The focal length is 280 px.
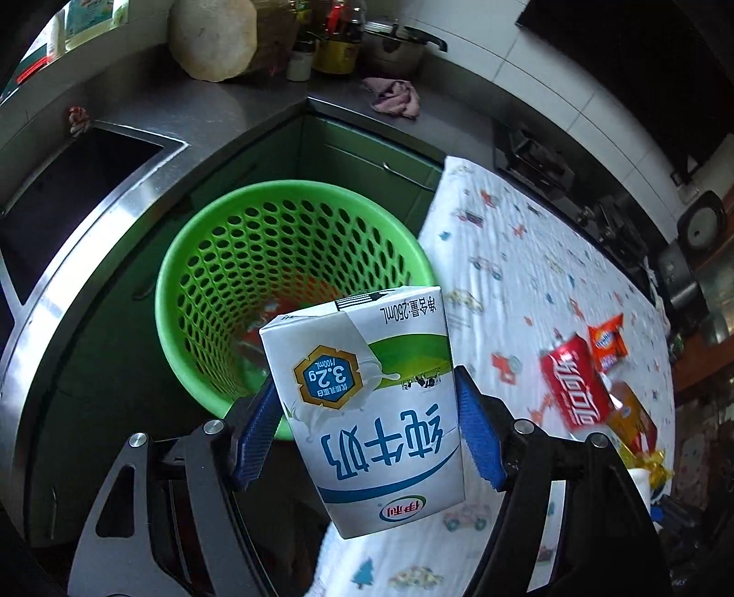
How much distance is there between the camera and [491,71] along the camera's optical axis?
0.665 m

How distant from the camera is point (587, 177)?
77.8cm

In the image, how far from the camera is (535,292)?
34.5 cm

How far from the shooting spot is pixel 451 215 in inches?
14.80

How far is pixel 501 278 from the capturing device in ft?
1.103

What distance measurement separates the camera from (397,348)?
0.091 metres

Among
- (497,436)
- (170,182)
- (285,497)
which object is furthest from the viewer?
(285,497)

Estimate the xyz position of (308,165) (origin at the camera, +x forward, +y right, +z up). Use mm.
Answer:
(640, -153, 327)

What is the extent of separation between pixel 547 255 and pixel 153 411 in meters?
0.794

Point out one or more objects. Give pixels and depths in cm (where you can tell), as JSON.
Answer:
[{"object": "green basket", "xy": [293, 294], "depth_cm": 45.0}, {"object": "pot", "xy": [394, 46]}, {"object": "table", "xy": [527, 256], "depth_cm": 38.0}, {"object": "milk carton", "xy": [367, 391], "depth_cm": 8.9}]

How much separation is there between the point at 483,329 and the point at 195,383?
277mm

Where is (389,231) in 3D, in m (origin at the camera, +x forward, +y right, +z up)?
(0.314, 0.022, 0.074)

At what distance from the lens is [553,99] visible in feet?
2.104

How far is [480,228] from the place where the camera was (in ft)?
1.230

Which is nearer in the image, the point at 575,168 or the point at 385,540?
the point at 385,540

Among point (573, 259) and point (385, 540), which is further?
point (573, 259)

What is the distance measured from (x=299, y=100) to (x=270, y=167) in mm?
159

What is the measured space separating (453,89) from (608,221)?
2.276 ft
